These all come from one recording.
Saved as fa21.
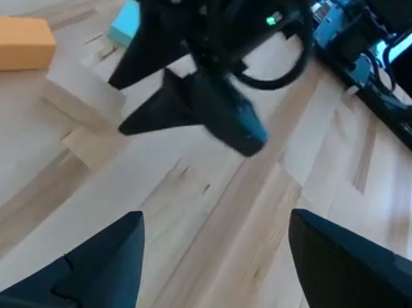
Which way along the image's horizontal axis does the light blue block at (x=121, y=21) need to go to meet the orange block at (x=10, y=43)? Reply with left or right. left
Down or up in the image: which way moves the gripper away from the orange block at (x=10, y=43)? down
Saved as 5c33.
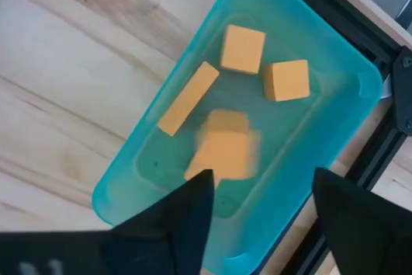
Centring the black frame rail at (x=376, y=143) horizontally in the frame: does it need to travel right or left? left
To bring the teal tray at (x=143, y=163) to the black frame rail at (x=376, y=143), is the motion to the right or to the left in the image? right
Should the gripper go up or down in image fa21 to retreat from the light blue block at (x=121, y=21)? down
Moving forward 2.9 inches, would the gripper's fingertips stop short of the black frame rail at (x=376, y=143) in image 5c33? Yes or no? yes
